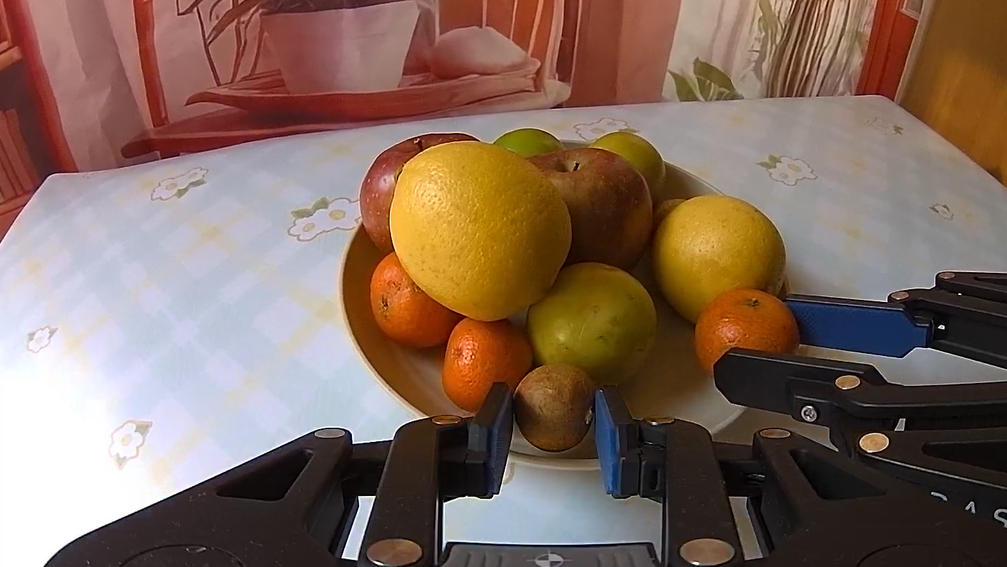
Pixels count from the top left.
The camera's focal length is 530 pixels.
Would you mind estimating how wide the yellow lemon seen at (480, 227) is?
2.3 inches
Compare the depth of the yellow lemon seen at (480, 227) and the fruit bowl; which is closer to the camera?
the yellow lemon
